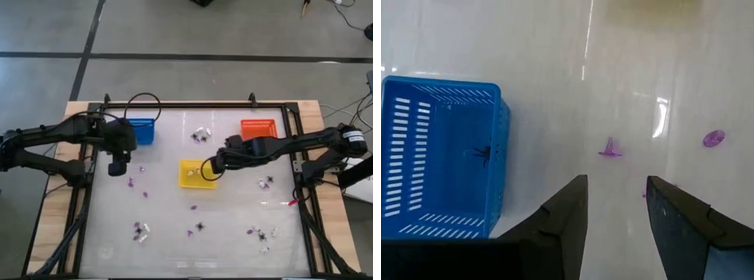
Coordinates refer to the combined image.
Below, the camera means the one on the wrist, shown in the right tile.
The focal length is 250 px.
- How far should you strafe to line up with the blue basket at pixel column 402, row 159? No need to be exact.
- left: 21 cm
- How much more forward travel do the fingers need to be level with the blue basket at pixel column 402, row 159? No need to be exact.
- 13 cm
